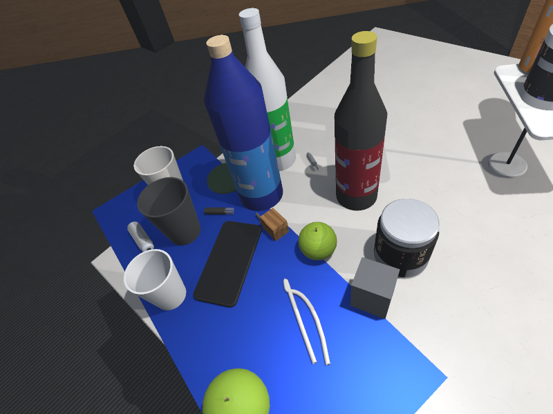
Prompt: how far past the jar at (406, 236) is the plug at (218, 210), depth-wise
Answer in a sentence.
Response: The depth of the plug at (218, 210) exceeds that of the jar at (406, 236) by 7.7 inches.

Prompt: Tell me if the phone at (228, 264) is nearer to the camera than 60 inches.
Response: yep

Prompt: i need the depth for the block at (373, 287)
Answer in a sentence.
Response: Measured from the camera, the block at (373, 287) is 18.3 inches away.

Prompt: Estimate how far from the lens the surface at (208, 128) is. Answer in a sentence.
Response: The range from the camera to the surface at (208, 128) is 83.1 inches.

